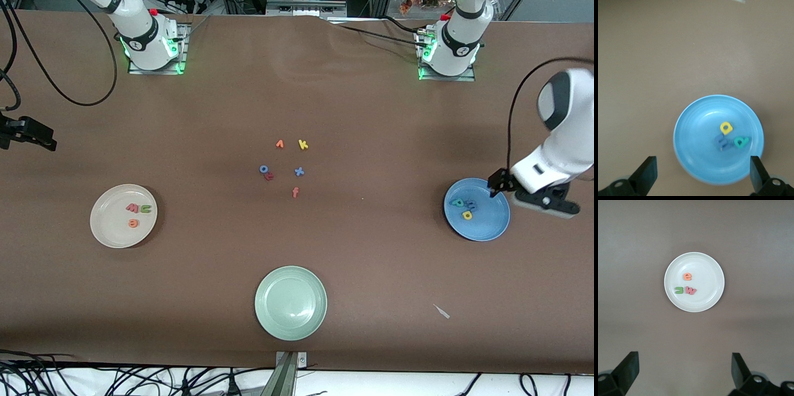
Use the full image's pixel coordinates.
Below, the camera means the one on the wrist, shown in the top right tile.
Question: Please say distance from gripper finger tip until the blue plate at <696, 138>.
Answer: About 208 mm from the blue plate at <696, 138>.

